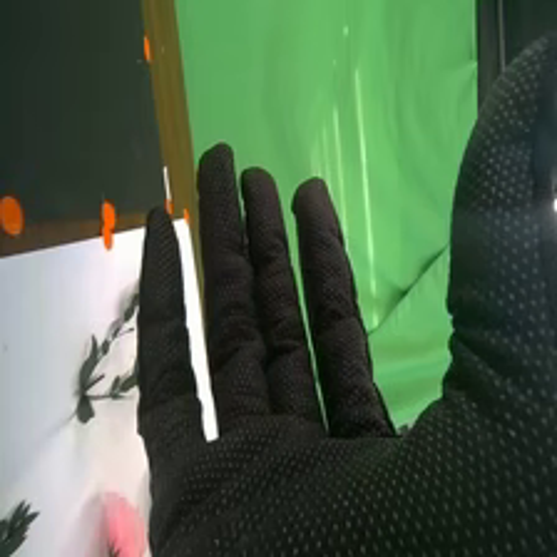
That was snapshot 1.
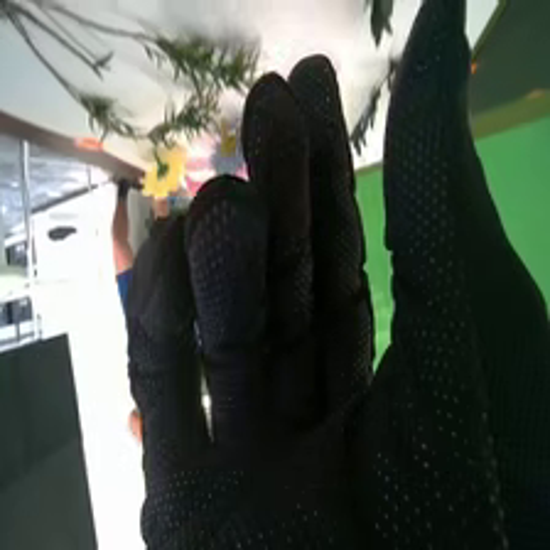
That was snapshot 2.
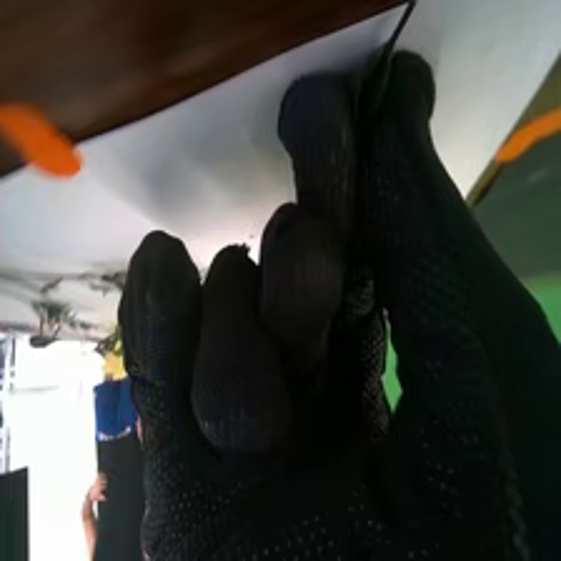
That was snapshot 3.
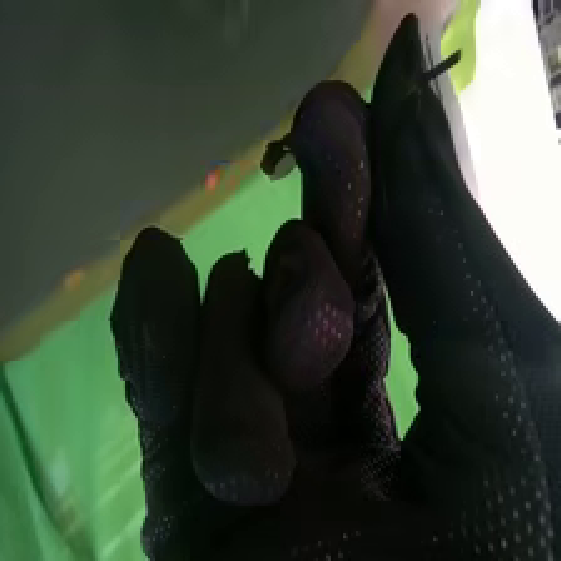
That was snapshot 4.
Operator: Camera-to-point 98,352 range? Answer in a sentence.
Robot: It's roughly 44.2 inches from the lens.
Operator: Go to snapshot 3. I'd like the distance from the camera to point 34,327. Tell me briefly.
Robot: 8.8 inches from the camera.
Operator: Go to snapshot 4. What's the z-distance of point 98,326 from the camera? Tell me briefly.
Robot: Approximately 44.1 inches.
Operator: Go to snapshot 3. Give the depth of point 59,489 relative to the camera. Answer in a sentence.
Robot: Its depth is about 90.1 inches.
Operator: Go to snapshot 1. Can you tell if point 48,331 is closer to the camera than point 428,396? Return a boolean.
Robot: true
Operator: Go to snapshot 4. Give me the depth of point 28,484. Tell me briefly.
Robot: Looks like 42.2 inches.
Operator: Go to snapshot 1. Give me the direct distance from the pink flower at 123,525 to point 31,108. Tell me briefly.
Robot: About 6.7 inches, straight-line.
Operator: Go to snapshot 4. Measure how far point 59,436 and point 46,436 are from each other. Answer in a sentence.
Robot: The distance is about 1.7 inches.
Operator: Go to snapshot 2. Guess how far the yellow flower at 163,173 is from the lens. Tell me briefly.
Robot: Roughly 10.2 inches from the viewpoint.
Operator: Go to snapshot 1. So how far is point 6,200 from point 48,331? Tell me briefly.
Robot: About 1.9 inches apart.
